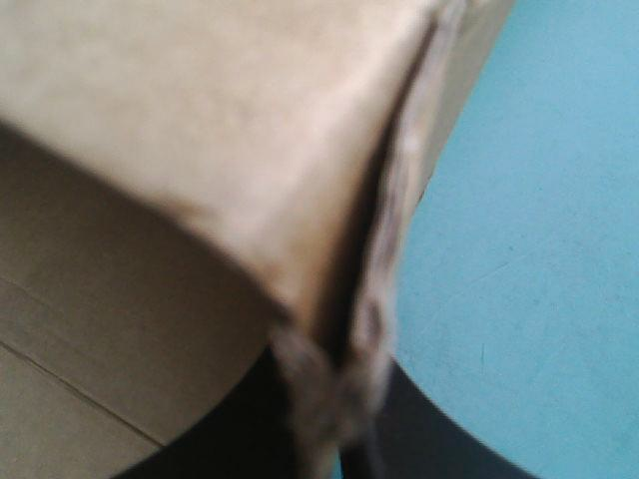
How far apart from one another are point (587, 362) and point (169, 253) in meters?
0.186

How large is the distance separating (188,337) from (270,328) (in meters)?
0.037

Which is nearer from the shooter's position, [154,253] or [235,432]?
[235,432]

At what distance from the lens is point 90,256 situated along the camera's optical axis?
0.714 ft

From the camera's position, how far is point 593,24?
0.295 meters

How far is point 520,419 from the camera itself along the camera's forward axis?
0.203m

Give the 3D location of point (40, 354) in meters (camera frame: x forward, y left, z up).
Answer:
(0.208, 0.116, -0.058)

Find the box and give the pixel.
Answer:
(220, 131)

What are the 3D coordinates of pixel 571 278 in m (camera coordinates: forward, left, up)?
(0.229, -0.116, -0.029)

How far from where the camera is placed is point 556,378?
21.0 centimetres

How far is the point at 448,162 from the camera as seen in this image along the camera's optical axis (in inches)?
10.01

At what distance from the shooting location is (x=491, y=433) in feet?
0.658

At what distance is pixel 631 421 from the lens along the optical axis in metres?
0.203

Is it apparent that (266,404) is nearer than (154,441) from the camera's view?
Yes

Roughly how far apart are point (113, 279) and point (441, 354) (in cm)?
14.5

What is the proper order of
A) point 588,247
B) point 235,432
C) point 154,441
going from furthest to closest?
point 588,247
point 154,441
point 235,432

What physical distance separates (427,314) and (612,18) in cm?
22.0

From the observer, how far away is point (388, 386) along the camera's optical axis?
0.279ft
